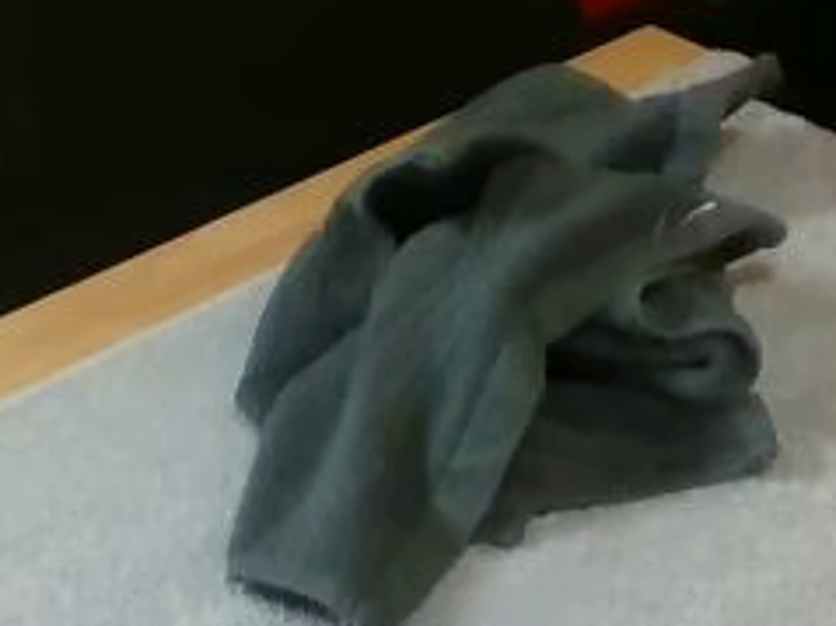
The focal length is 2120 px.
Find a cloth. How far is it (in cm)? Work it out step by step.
Position in the image: (505, 340)
Edges: (260, 440), (772, 213)
Apparent size = sqrt((772 - 260)^2 + (440 - 213)^2) = 560 px
Physical size ≈ 19.0 cm
Depth = focal length * physical size / apparent size = 2120 * 19.0 / 560 = 71.9 cm
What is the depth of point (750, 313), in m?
0.769
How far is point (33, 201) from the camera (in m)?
1.221
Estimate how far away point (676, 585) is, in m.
0.650
